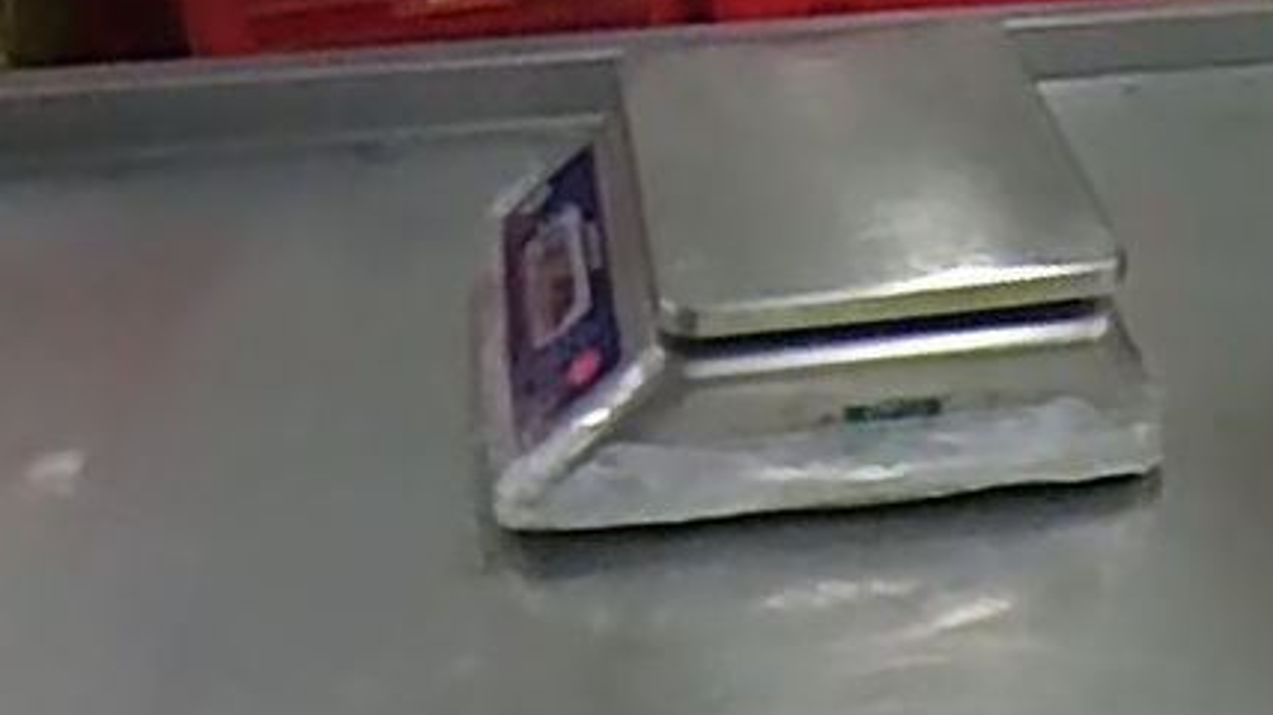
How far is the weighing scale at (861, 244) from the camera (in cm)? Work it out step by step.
Edges: (480, 378), (1151, 378)
Physical size: about 30.2 cm
Size in pixels = 1151 - 480 = 671 px
Focal length: about 1990 px
Depth = focal length * physical size / size in pixels = 1990 * 30.2 / 671 = 89.6 cm
